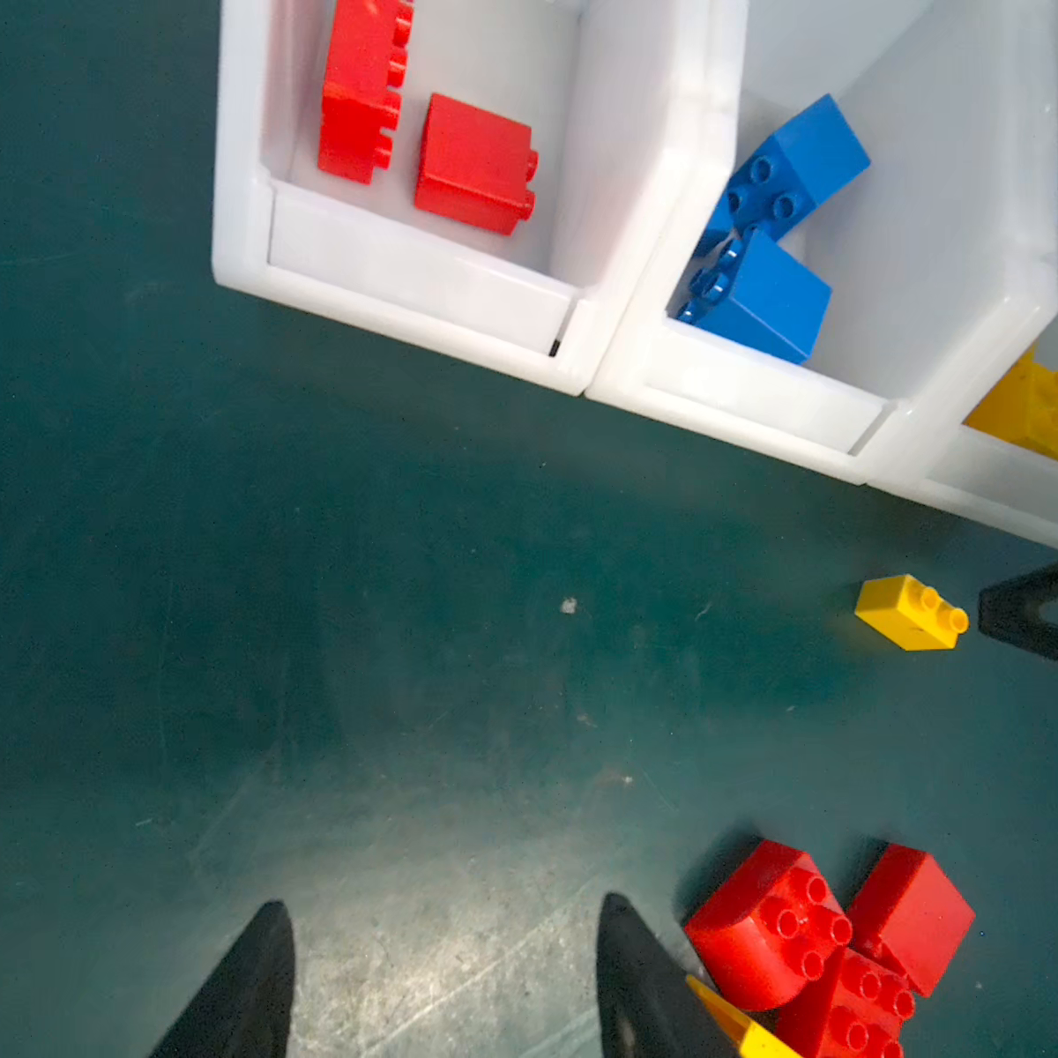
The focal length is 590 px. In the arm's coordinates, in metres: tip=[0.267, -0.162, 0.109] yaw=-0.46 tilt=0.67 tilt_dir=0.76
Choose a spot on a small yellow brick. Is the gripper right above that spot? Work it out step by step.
Small yellow brick: pixel (745, 1023)
Where the gripper would land: (366, 768)
Error right in the picture: about 0.117 m
Error up in the picture: about -0.074 m
Picture right, in the arm's axes = (cos(yaw), sin(yaw)) = (cos(-0.46), sin(-0.46)) = (0.896, -0.444)
Picture up, in the arm's axes = (-sin(yaw), cos(yaw)) = (0.444, 0.896)
Move = error right * picture right + error up * picture up = 0.117 * (0.896, -0.444) + (-0.074) * (0.444, 0.896) = (0.072, -0.118) m
Target = tip + move = (0.267, -0.162) + (0.072, -0.118) = (0.339, -0.280) m
Distance to move = sqrt(0.072^2 + (-0.118)^2) = 0.138 m
Lined up (within 0.02 m)? 0.138 >= 0.02, so no
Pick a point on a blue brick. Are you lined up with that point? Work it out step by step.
Blue brick: pixel (756, 299)
Where the gripper would land: (366, 768)
Error right in the picture: about 0.129 m
Error up in the picture: about 0.149 m
Picture right, in the arm's axes = (cos(yaw), sin(yaw)) = (cos(-0.46), sin(-0.46)) = (0.896, -0.444)
Picture up, in the arm's axes = (-sin(yaw), cos(yaw)) = (0.444, 0.896)
Move = error right * picture right + error up * picture up = 0.129 * (0.896, -0.444) + 0.149 * (0.444, 0.896) = (0.182, 0.076) m
Target = tip + move = (0.267, -0.162) + (0.182, 0.076) = (0.449, -0.086) m
Distance to move = sqrt(0.182^2 + 0.076^2) = 0.197 m
Lined up (within 0.02 m)? 0.197 >= 0.02, so no
